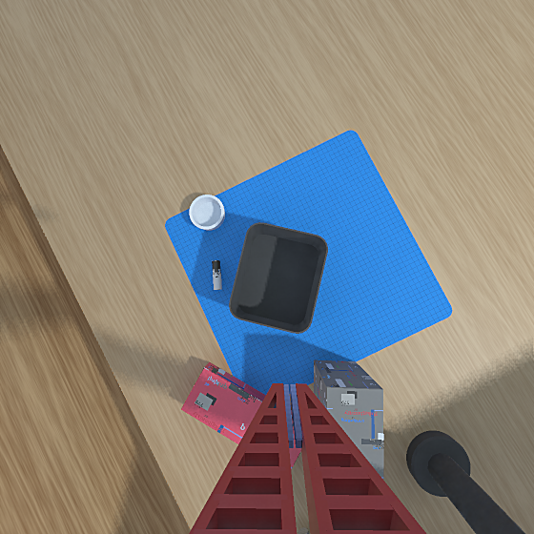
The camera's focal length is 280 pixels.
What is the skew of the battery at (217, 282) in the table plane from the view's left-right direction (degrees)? 85
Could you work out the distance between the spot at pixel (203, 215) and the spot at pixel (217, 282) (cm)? 12.2
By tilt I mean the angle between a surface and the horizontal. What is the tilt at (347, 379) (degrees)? 90
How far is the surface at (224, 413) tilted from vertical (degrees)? 90
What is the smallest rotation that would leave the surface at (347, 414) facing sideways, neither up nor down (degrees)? 90
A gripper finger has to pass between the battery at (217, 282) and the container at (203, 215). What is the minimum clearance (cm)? 5.3
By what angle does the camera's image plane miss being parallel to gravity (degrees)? 85
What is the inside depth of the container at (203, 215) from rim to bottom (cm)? 2.0
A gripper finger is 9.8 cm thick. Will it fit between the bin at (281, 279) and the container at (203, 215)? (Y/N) N
